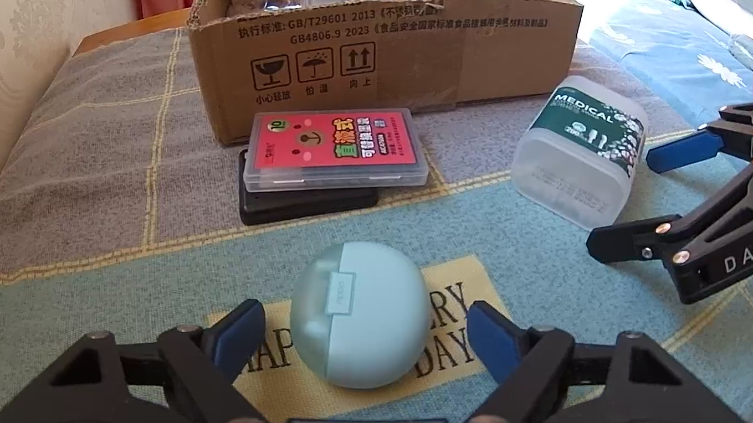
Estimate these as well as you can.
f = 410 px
the earbud case how wide
A) 91 mm
B) 28 mm
C) 15 mm
D) 50 mm

D)

What depth would a depth sensor at the camera report for the earbud case?
A) 391 mm
B) 138 mm
C) 232 mm
D) 82 mm

B)

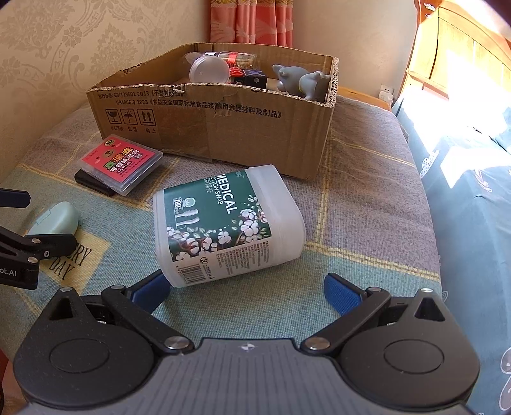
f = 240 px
the cotton swab box at pixel 223,223 how wide
A) 44 mm
B) 82 mm

B)

What depth would a depth sensor at the camera report for the cardboard box at pixel 217,127?
A) 778 mm
B) 188 mm
C) 383 mm

B)

